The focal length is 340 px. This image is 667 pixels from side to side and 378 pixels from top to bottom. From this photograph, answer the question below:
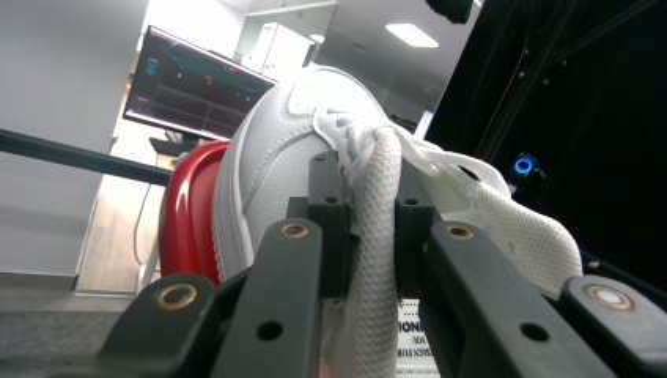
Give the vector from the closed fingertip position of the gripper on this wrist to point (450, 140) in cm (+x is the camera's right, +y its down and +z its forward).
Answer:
(46.3, -20.2, 126.2)

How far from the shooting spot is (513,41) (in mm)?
1269

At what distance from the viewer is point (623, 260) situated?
1.007 meters

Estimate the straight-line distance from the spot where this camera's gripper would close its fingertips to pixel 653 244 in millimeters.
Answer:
1250

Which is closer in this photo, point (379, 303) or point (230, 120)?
point (379, 303)

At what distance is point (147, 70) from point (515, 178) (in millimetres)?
1441

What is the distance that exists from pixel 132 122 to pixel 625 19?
1.771 meters

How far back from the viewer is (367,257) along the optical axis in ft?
0.291

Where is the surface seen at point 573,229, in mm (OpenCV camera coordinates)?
(807, 134, 1139)

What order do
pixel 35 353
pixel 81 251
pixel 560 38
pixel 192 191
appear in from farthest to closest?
pixel 81 251 → pixel 560 38 → pixel 35 353 → pixel 192 191

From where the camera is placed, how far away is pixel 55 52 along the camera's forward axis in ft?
3.645

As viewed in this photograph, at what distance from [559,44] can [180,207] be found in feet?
4.835

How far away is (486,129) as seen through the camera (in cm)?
133.3

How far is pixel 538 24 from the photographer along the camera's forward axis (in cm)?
124.3

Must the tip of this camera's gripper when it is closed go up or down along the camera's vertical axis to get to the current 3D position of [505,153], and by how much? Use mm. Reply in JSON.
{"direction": "up", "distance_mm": 144}

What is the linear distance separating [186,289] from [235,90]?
1.552m

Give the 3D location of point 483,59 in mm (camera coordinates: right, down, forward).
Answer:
(570, -493, 1289)

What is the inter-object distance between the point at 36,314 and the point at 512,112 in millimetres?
1894

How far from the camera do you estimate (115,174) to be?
845 millimetres

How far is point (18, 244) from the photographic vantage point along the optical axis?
1268 millimetres

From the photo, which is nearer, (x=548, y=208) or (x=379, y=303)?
(x=379, y=303)

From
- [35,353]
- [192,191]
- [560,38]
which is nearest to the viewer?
[192,191]

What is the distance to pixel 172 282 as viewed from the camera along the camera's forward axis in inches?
2.45

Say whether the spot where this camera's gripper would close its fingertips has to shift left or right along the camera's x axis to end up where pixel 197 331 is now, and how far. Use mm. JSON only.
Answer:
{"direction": "left", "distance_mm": 30}

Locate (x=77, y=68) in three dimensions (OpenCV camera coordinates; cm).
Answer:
(-87.1, -41.1, 115.3)

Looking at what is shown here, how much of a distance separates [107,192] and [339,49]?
10.230ft

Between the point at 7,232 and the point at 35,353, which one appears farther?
the point at 7,232
